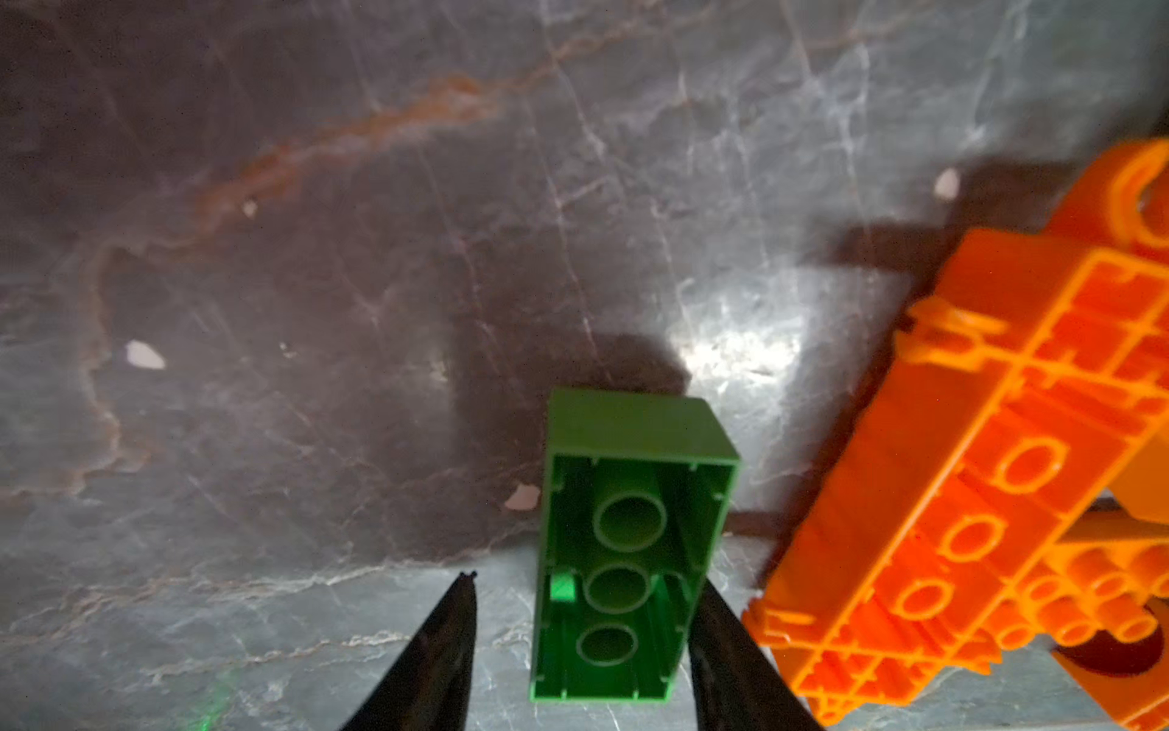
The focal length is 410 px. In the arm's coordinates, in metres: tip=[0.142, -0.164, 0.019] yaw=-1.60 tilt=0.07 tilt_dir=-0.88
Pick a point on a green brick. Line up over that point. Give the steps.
Green brick: at (623, 544)
Going straight down, the gripper lands at: (580, 594)
Offset right in the image ≈ 0.007 m
Offset up in the image ≈ 0.026 m
Image right, in the arm's axes = (cos(yaw), sin(yaw)) = (cos(-1.60), sin(-1.60)) = (-0.029, -1.000)
Image up, in the arm's axes = (-sin(yaw), cos(yaw)) = (1.000, -0.029)
Move = offset right × image right + offset up × image up = 0.007 × (-0.029, -1.000) + 0.026 × (1.000, -0.029) = (0.026, -0.008) m
Goal = tip + move = (0.142, -0.164) + (0.026, -0.008) = (0.168, -0.172) m
Distance to move = √(0.026² + (-0.008)²) = 0.027 m
Lined up before moving (within 0.02 m)? 0.027 ≥ 0.02, so no
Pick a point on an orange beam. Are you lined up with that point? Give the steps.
Orange beam: at (986, 480)
Going straight down, the gripper lands at: (580, 594)
Offset right in the image ≈ 0.072 m
Offset up in the image ≈ 0.037 m
Image right, in the arm's axes = (cos(yaw), sin(yaw)) = (cos(-1.60), sin(-1.60)) = (-0.029, -1.000)
Image up, in the arm's axes = (-sin(yaw), cos(yaw)) = (1.000, -0.029)
Move = offset right × image right + offset up × image up = 0.072 × (-0.029, -1.000) + 0.037 × (1.000, -0.029) = (0.035, -0.073) m
Goal = tip + move = (0.142, -0.164) + (0.035, -0.073) = (0.177, -0.237) m
Distance to move = √(0.035² + (-0.073)²) = 0.081 m
Lined up (within 0.02 m)? 0.081 ≥ 0.02, so no
